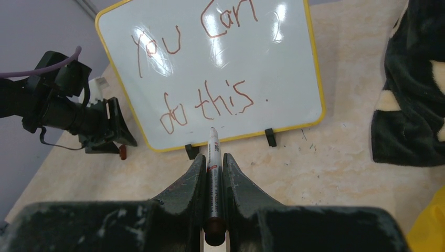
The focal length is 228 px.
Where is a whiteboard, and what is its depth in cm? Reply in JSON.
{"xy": [283, 84], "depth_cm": 35.8}
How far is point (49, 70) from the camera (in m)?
0.364
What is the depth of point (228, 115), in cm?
40.2
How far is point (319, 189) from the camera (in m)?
0.344
